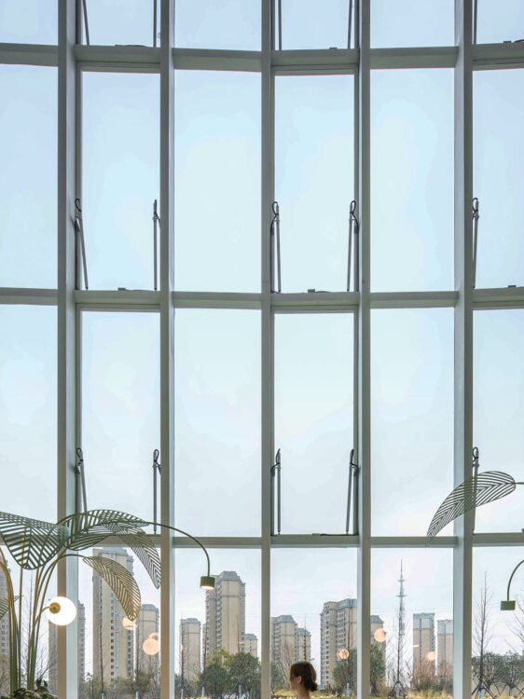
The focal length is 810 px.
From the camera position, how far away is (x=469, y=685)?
7.80 meters

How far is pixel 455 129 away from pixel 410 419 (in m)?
3.14

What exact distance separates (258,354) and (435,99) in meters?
3.37

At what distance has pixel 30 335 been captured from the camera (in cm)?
847

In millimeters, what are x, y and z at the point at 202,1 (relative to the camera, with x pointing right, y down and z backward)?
(-632, -3732, -8905)

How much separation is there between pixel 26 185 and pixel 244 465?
12.2 feet

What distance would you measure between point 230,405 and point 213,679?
281 cm

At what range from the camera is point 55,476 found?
8.28m

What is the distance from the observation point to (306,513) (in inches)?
329

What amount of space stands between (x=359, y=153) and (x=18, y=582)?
5693 mm

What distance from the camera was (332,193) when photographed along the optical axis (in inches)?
347

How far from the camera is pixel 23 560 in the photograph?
6.27 metres

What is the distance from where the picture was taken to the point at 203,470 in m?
8.40

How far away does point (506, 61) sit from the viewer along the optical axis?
8.71 meters

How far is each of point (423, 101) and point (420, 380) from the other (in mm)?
3042

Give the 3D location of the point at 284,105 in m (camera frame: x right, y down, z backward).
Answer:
(0.25, -2.65, -8.96)

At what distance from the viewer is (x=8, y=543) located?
6.38 meters

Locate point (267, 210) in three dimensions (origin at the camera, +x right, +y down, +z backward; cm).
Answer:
(6, -146, -857)
